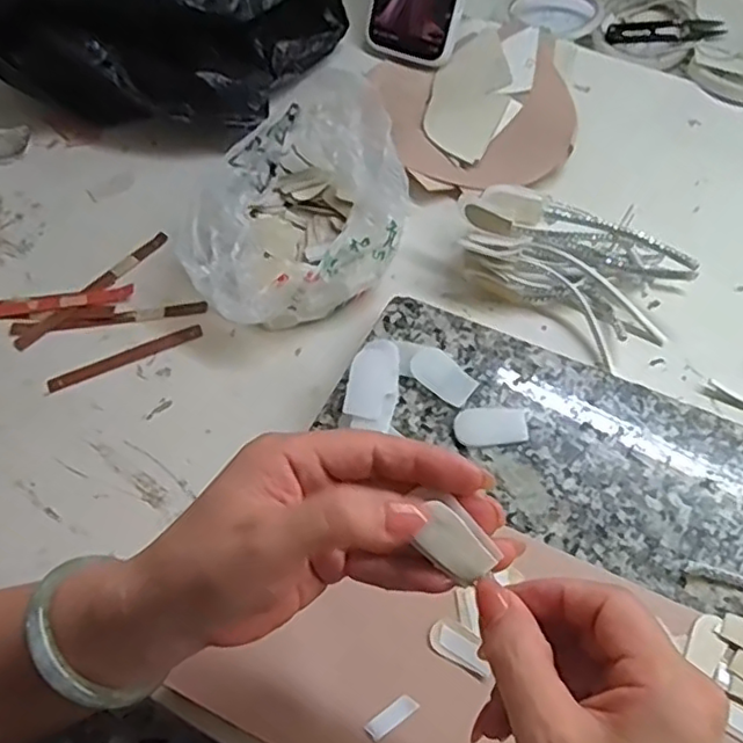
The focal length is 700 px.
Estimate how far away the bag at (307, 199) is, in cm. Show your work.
Edges: (195, 290), (385, 112)
Actual span ≈ 18.4 cm
Span in the image = sqrt((385 - 195)^2 + (290 - 112)^2) = 260 px
Distance = focal length * actual span / span in the image = 700 * 18.4 / 260 = 49.5 cm
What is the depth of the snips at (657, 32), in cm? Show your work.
Edges: (604, 33), (726, 29)
Actual span ≈ 10.9 cm
Span in the image = sqrt((726 - 604)^2 + (33 - 29)^2) = 122 px
Distance = focal length * actual span / span in the image = 700 * 10.9 / 122 = 62.5 cm
